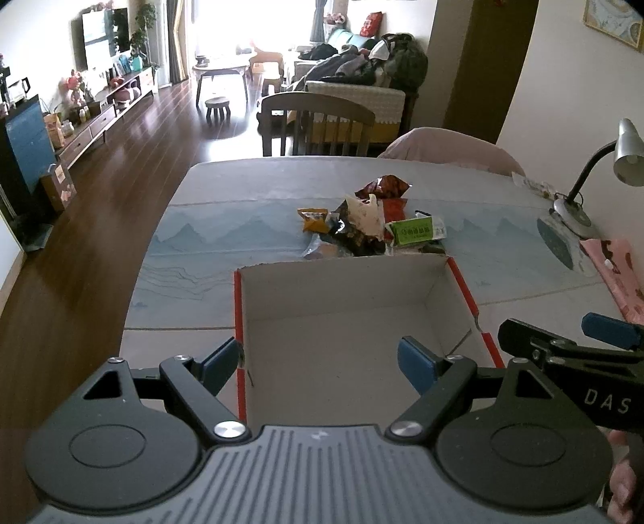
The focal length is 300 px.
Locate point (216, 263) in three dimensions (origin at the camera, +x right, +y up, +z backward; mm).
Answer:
(-166, 15, -466)

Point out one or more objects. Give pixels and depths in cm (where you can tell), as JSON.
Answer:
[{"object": "dark red bag", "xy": [386, 186], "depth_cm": 56.2}, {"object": "pink cloth", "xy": [620, 270]}, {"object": "small orange packet", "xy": [314, 217], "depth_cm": 52.2}, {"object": "desk lamp", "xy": [620, 155]}, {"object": "wooden floor", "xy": [81, 225], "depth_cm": 151.3}, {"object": "empty white cardboard box", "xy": [457, 279], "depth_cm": 35.0}]

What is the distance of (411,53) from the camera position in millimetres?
1650

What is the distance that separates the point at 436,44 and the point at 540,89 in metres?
1.136

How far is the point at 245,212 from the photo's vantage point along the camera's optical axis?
55.2 centimetres

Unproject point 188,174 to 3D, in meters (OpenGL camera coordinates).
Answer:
(-0.305, 0.226, -0.626)

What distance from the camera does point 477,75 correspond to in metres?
1.728

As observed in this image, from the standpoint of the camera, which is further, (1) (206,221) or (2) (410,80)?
(2) (410,80)

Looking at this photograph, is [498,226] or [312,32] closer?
[498,226]

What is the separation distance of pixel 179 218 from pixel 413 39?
226.9 cm

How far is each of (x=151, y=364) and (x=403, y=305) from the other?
1.200 feet

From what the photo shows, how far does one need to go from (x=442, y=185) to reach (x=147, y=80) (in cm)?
411.6

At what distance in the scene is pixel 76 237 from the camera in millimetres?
1442

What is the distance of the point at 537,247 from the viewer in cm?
58.0

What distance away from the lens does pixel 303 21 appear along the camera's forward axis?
10.906 feet

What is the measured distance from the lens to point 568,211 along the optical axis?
678 millimetres

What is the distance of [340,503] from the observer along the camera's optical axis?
41 mm

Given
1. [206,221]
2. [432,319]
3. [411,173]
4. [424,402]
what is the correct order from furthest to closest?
[411,173], [206,221], [432,319], [424,402]
